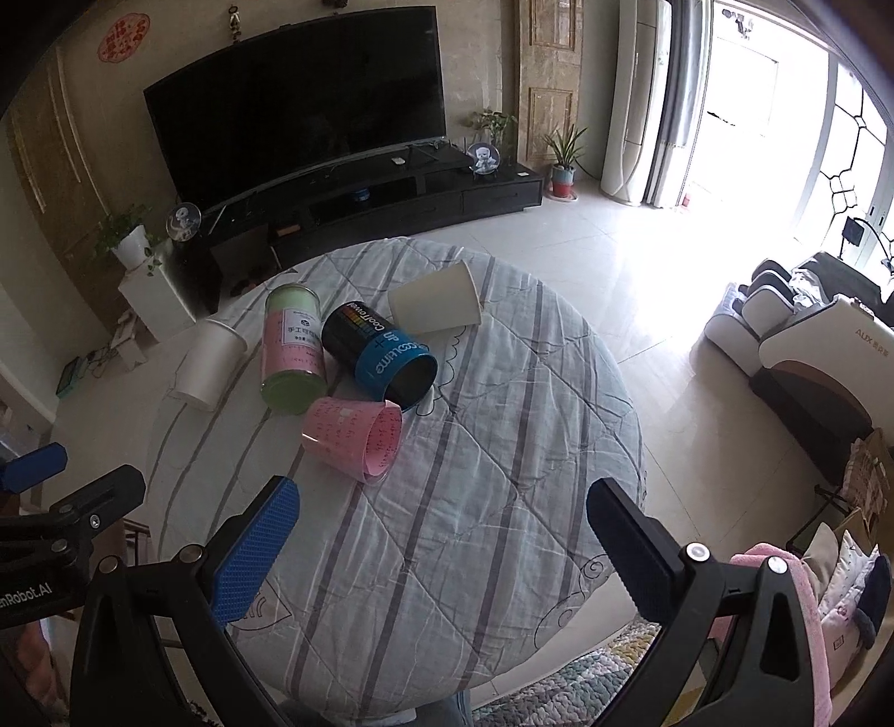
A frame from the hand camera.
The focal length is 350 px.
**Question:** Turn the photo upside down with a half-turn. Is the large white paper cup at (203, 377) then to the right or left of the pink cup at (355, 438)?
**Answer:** right

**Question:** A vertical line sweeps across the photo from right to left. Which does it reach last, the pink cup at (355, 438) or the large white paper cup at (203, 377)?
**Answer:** the large white paper cup

